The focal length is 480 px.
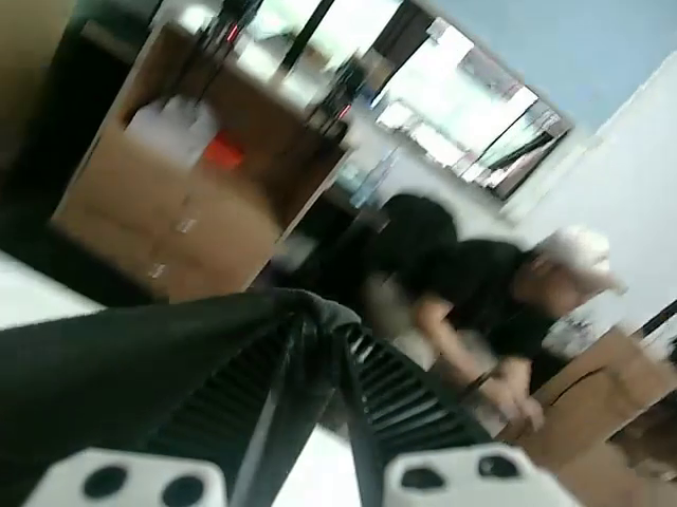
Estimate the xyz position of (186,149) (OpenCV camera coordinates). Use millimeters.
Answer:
(-524, -338, 1545)

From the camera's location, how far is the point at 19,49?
149.6 cm

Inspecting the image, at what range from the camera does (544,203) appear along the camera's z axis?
8.294 feet

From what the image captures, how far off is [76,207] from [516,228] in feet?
6.820

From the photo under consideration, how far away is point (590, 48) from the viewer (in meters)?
2.207

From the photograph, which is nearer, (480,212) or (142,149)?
(142,149)

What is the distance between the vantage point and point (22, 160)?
185.2 cm

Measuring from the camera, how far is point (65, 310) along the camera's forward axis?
1.646 ft

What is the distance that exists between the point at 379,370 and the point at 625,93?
8.655 feet

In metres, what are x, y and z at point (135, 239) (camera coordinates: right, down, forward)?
(-0.651, -0.045, 1.461)

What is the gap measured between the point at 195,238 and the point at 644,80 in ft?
7.075

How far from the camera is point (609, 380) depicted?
1.501 meters

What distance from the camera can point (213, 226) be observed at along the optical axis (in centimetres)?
139.4

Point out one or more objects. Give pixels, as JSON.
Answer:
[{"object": "black shirt", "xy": [117, 358]}]

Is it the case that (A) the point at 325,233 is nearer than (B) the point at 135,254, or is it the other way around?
(B) the point at 135,254

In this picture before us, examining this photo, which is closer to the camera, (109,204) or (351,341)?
(351,341)

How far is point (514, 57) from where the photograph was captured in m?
2.252

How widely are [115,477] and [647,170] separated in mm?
2832
